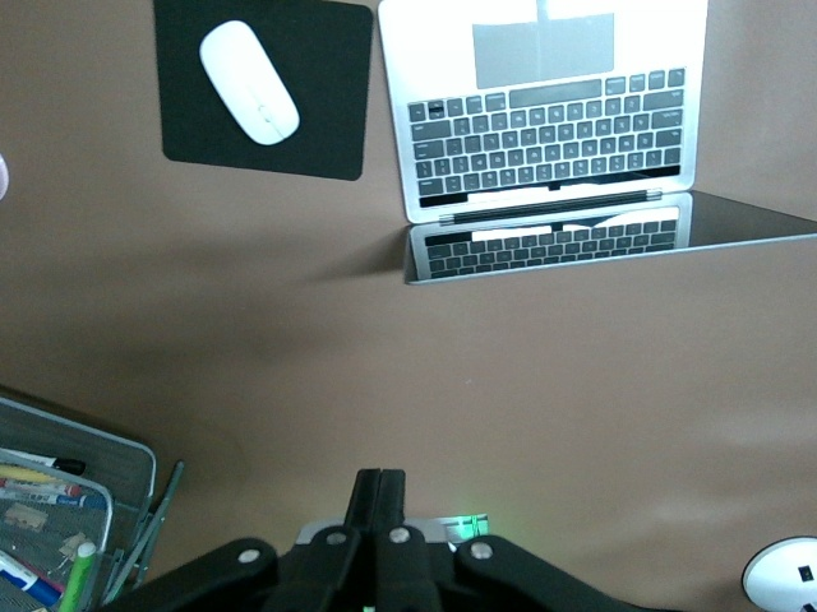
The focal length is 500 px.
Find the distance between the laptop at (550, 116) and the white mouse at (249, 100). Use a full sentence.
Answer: The distance from the laptop to the white mouse is 11.5in.
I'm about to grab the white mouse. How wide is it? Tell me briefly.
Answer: Measured across, the white mouse comes to 2.3in.
